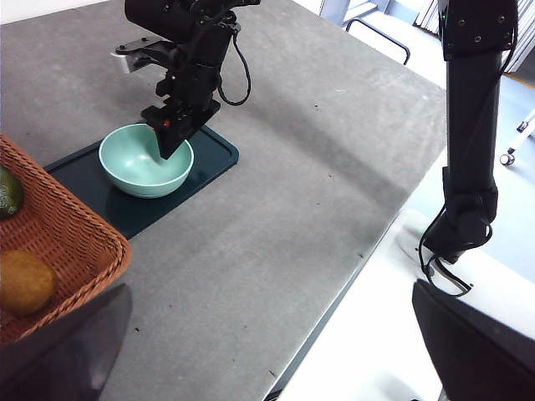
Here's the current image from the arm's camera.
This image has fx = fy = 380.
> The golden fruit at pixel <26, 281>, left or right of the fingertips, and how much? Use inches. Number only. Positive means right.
-9.7
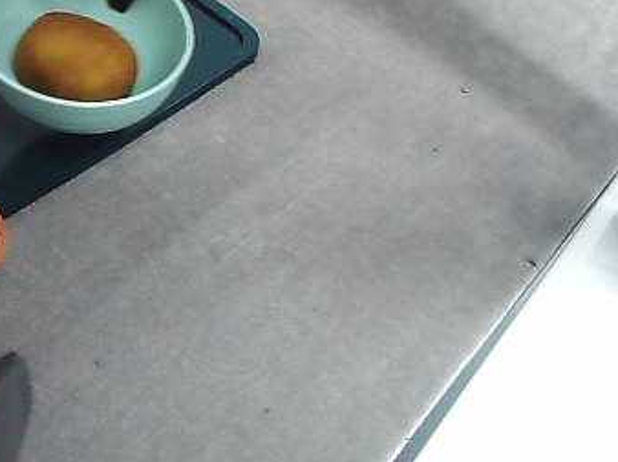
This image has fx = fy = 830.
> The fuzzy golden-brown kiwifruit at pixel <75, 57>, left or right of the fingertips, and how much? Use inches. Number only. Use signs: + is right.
-6.4
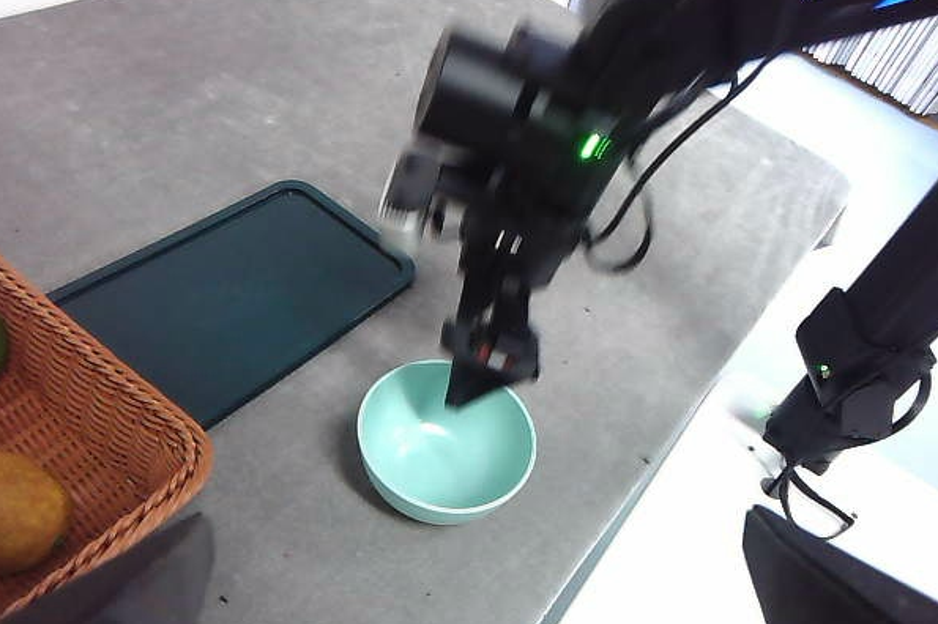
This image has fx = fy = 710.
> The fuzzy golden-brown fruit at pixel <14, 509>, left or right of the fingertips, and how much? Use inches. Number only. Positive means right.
-9.7
